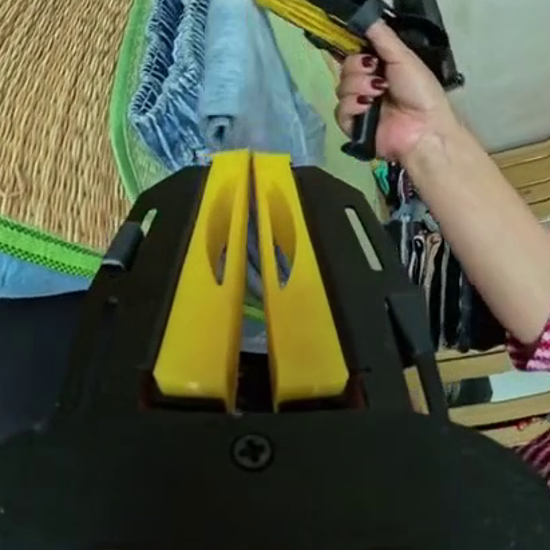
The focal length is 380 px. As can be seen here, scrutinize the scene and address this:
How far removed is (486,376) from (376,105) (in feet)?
6.546

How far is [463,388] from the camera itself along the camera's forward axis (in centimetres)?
187.7

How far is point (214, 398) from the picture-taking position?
2.75 inches

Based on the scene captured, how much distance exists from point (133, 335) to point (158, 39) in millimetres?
287

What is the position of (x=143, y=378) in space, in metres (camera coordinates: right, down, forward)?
(-0.024, 0.020, 0.069)

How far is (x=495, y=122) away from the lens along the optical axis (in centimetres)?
161.9

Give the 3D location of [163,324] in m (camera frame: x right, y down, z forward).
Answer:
(-0.022, 0.011, 0.075)

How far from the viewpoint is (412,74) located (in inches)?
10.50

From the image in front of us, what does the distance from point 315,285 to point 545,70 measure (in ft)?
6.040

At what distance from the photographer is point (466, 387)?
1.872 metres

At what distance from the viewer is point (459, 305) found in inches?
44.05

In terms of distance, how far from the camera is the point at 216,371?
0.071 meters

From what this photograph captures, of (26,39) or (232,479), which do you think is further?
(26,39)

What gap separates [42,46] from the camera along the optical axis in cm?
17.3

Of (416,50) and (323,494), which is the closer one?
(323,494)

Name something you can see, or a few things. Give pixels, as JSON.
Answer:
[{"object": "blue pants", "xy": [234, 68]}]

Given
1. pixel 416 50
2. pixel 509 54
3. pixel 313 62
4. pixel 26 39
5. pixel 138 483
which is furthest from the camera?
pixel 509 54

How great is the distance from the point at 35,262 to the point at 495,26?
5.019 feet
